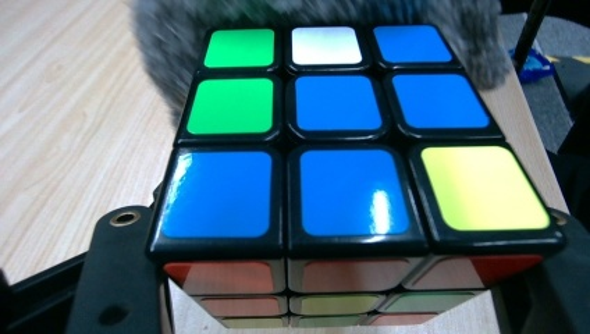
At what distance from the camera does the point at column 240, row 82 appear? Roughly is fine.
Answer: 7cm
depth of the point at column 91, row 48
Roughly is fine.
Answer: 31cm
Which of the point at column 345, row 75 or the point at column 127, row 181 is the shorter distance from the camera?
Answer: The point at column 345, row 75
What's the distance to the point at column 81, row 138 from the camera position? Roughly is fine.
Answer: 24cm
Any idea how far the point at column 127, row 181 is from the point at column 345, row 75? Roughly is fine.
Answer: 19cm
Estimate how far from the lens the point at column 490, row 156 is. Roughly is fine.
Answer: 6cm
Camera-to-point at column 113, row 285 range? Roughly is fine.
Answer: 6cm
